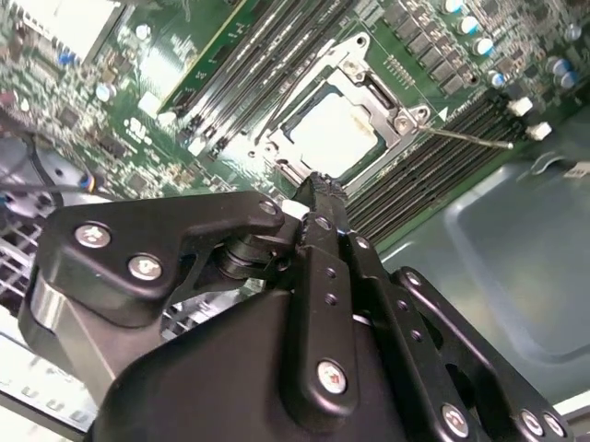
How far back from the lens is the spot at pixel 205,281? About 0.103 metres.
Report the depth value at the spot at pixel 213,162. About 0.246 metres.
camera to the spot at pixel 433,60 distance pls About 0.200 metres.
